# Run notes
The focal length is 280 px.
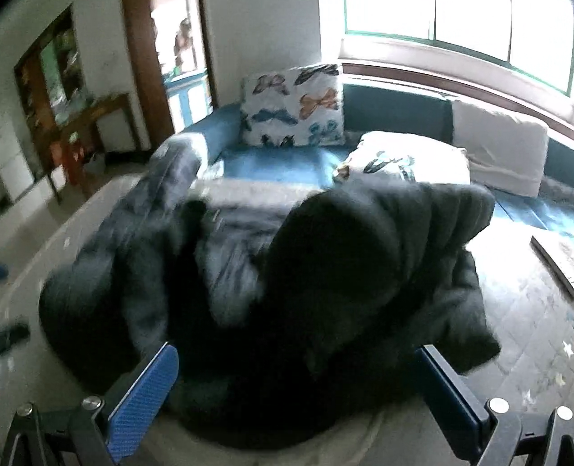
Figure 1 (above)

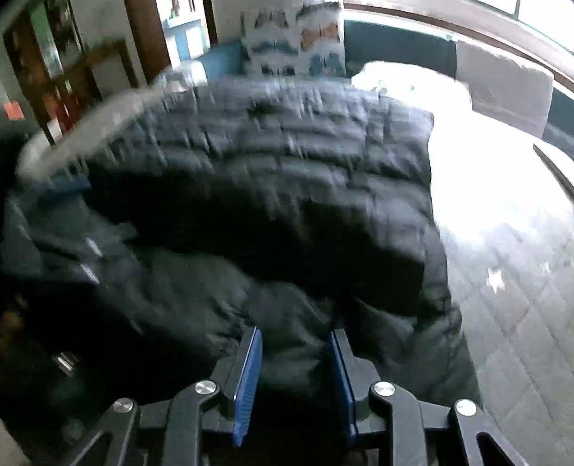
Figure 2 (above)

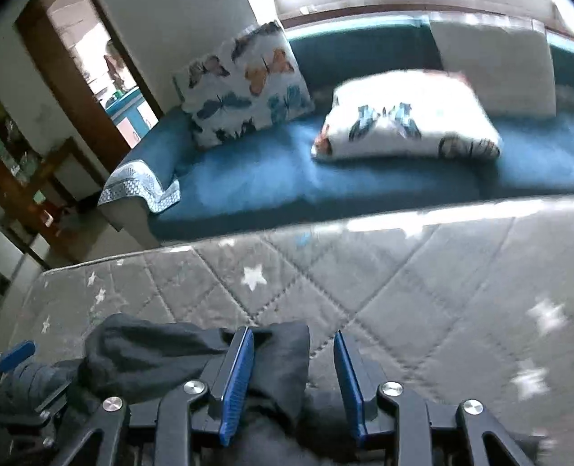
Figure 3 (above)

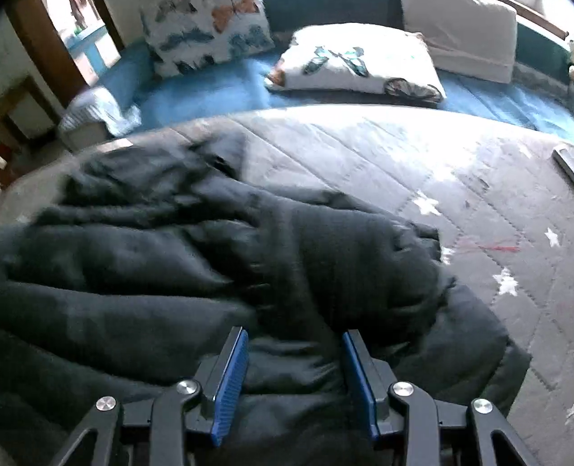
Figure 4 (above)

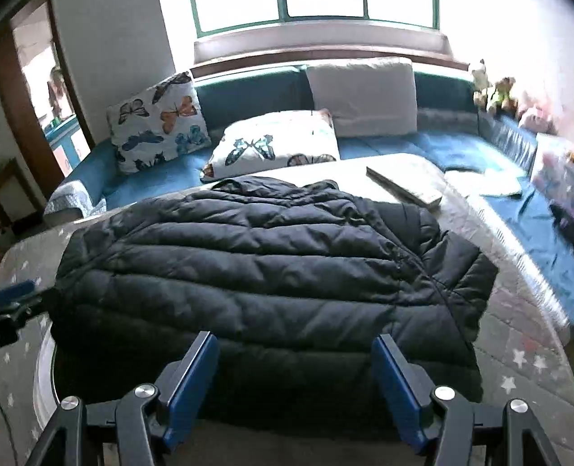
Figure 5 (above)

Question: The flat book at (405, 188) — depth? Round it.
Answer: 18 in

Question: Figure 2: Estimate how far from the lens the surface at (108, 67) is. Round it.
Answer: 73 in

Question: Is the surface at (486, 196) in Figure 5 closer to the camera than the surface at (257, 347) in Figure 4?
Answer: No

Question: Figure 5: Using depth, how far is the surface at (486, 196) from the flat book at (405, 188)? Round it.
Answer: 28 in

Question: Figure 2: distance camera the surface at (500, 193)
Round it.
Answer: 11 in

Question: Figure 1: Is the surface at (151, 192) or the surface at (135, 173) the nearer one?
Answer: The surface at (151, 192)

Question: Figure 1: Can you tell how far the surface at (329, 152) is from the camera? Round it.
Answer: 55 in

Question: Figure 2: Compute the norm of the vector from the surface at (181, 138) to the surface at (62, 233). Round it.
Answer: 8 in

